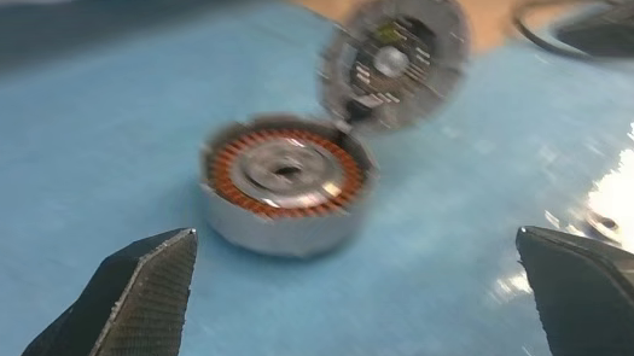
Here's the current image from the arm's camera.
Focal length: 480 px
Would you mind estimating how wide the lid is in cm? Round it. Format: JSON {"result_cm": 9}
What's the depth of the lid in this frame in cm? Round it. Format: JSON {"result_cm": 26}
